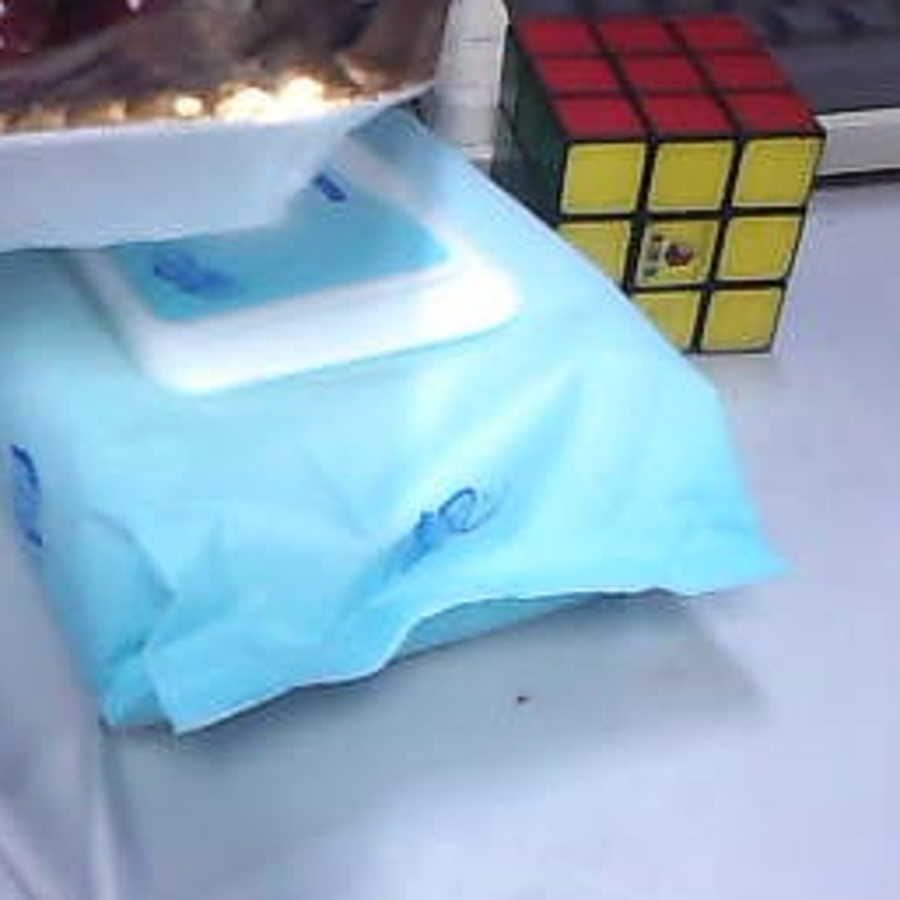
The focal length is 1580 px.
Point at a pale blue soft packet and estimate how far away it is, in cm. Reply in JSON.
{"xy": [246, 544], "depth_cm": 23.7}
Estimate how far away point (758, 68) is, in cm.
34.8
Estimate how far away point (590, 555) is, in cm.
25.5
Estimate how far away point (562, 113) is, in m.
0.332
